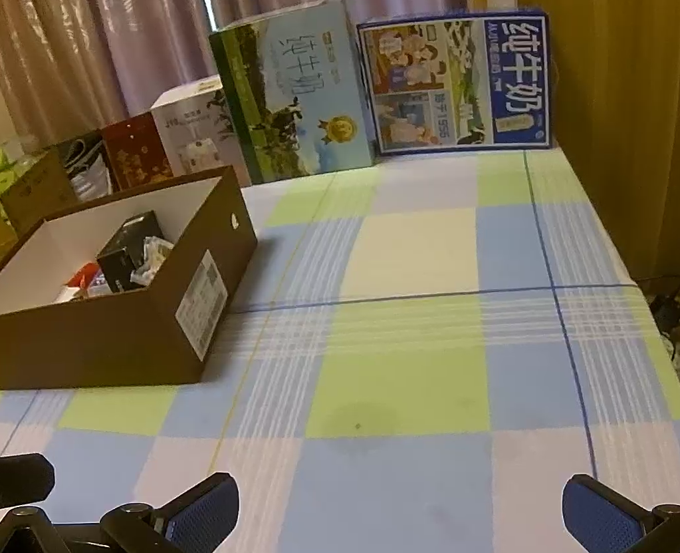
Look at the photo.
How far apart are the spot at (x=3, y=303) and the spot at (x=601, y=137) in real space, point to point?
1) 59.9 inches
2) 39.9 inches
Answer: 2) 39.9 inches
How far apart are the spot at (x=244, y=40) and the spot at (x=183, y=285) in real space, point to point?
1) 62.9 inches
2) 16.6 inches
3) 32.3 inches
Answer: 2) 16.6 inches
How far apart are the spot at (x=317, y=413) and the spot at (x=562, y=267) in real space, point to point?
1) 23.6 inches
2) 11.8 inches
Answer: 2) 11.8 inches
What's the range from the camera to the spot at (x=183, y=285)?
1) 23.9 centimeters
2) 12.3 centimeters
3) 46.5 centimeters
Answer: 3) 46.5 centimeters
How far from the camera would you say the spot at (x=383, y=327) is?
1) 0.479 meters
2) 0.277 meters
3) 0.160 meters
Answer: 1) 0.479 meters
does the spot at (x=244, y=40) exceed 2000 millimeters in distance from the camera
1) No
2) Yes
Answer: 1) No
